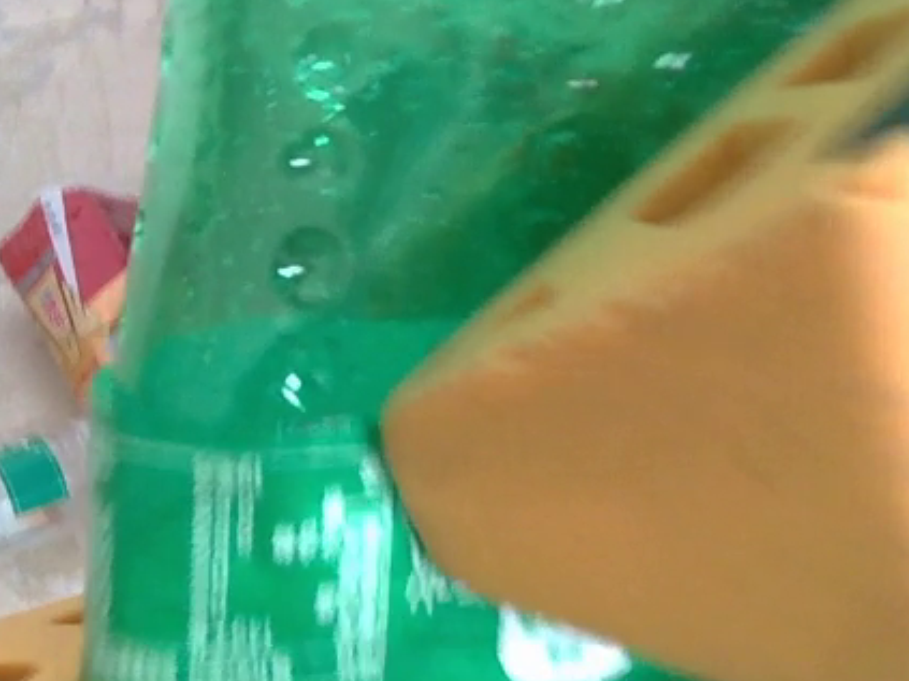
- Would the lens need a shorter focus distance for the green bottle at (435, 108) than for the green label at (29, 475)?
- yes
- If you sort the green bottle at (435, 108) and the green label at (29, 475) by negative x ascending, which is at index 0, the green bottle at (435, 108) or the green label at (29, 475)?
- the green bottle
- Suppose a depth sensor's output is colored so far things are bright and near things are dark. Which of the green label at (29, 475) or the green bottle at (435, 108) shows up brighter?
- the green label
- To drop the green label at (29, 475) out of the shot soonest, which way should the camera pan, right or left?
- right
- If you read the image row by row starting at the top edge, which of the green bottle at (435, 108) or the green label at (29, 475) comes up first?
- the green bottle
